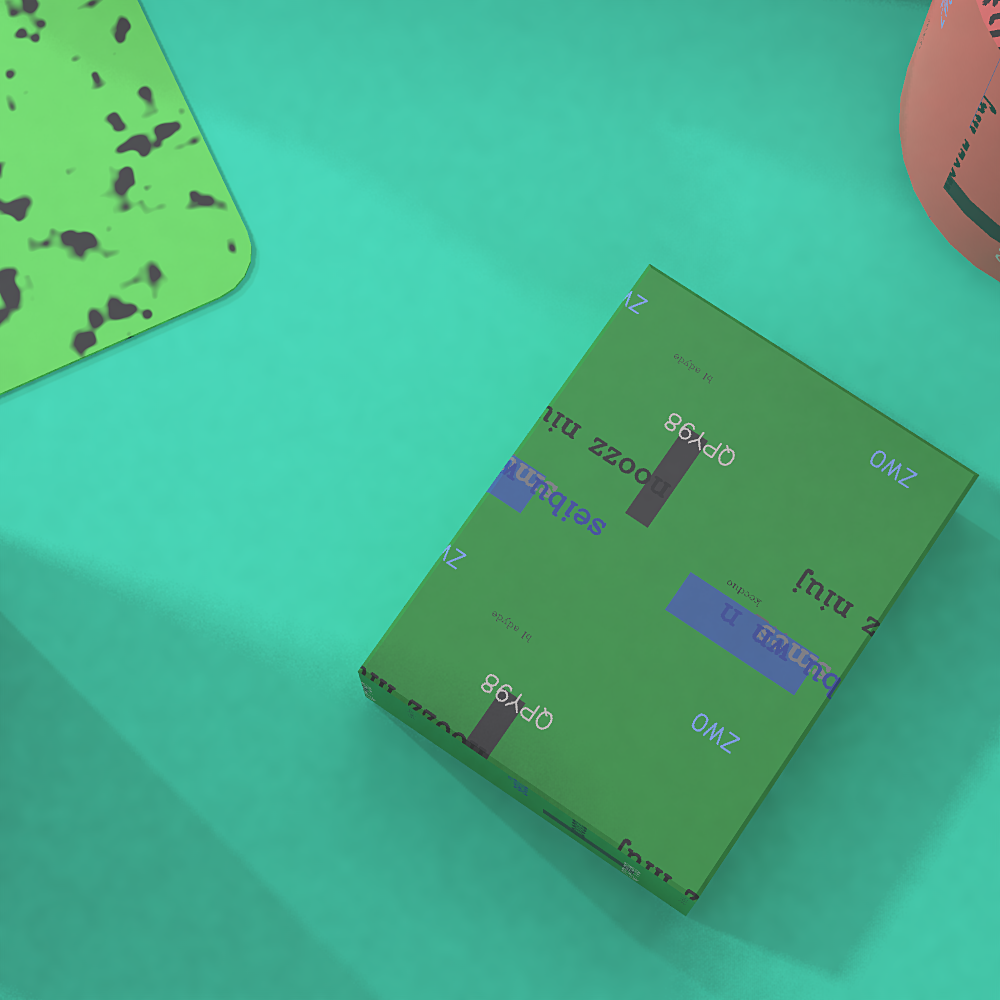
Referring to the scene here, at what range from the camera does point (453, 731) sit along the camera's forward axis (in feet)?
1.409

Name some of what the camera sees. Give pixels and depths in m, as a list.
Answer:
- box (665,587): 0.436 m

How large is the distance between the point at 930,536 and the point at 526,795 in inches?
3.36

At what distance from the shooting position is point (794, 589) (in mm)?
436

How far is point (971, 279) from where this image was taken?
47.8 cm

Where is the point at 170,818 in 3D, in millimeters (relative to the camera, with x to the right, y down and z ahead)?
(-60, 58, 451)

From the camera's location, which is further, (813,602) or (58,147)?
(58,147)

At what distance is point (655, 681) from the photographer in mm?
431

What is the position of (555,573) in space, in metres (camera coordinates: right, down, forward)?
(0.010, 0.013, 0.437)

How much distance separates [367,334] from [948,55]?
0.122 m

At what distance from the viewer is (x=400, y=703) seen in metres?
0.435

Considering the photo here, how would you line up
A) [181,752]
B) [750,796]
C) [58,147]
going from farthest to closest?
[58,147]
[181,752]
[750,796]

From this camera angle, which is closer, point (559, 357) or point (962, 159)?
point (962, 159)

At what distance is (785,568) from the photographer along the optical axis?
43.7cm

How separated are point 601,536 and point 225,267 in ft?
0.317

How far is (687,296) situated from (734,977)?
0.405 ft

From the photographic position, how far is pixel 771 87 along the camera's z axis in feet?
1.604

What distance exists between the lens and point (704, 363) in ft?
1.465
